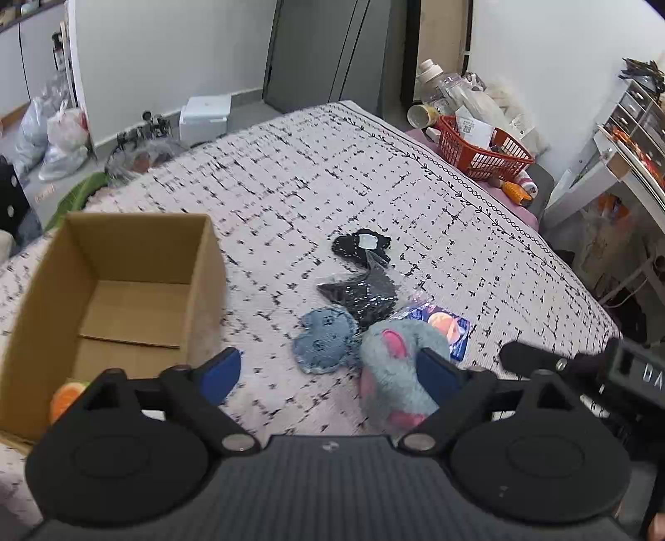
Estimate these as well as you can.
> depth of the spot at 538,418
It's roughly 58 mm from the lens.
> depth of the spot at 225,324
It's roughly 270 mm from the lens.
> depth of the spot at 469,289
It's roughly 344 mm from the lens.
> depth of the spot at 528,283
It's roughly 370 mm from the lens.
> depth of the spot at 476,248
It's roughly 394 mm from the lens.
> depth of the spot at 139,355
It's roughly 228 mm from the lens.
